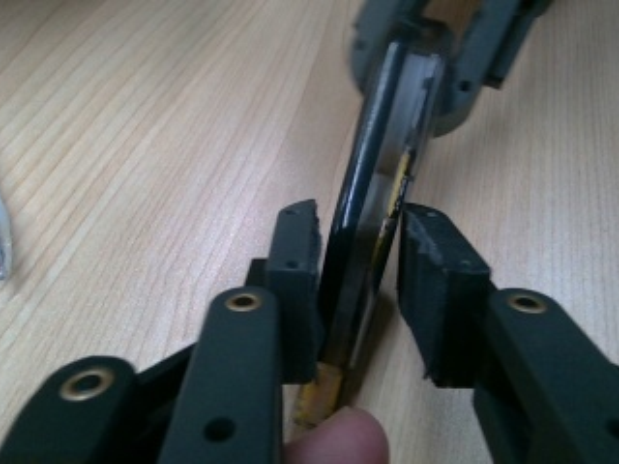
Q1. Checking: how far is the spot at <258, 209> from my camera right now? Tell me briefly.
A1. 12.6 cm from the camera.

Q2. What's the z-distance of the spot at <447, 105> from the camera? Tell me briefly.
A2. I'd say 9.4 cm.

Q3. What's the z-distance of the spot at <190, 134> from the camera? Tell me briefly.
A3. Estimated at 14.2 cm.

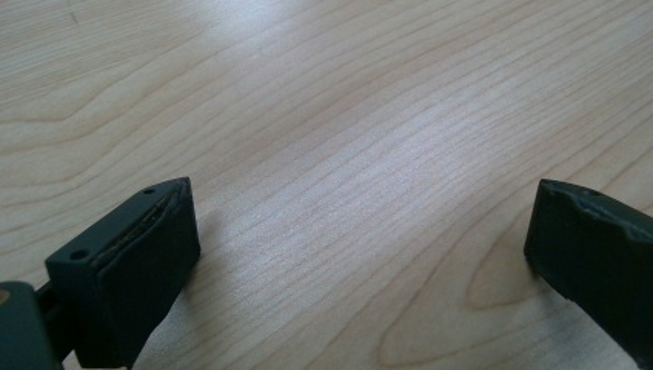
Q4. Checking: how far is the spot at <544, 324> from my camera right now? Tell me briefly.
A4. 8.6 cm from the camera.

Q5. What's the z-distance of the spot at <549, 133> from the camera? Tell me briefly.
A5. I'd say 11.0 cm.

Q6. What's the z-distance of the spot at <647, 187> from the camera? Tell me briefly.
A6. Estimated at 10.2 cm.

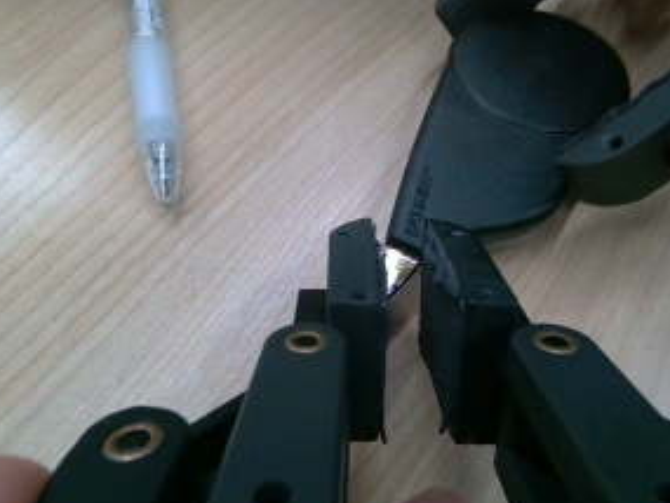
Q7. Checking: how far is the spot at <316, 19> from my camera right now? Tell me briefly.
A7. 16.2 cm from the camera.

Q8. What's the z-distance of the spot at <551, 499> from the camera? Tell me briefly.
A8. I'd say 6.2 cm.

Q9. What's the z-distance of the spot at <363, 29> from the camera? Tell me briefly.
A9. Estimated at 16.1 cm.

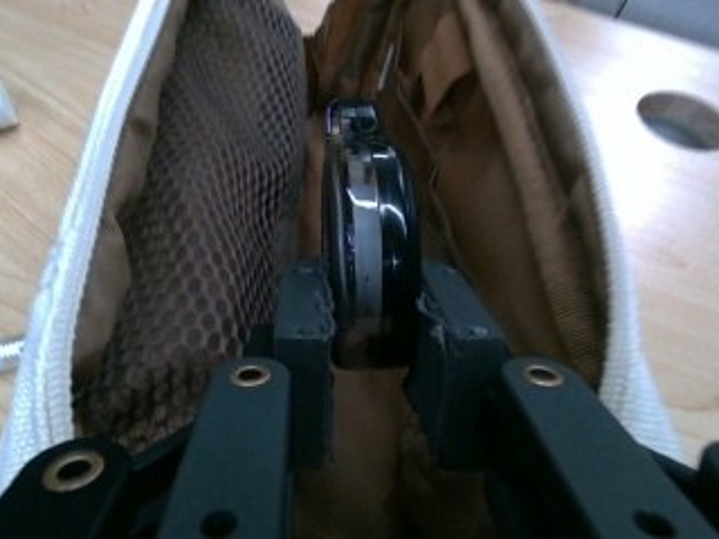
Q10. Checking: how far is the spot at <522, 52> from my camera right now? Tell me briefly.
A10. 11.4 cm from the camera.

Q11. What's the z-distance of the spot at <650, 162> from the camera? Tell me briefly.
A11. I'd say 25.7 cm.

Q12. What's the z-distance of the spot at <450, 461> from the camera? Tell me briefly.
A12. Estimated at 8.0 cm.

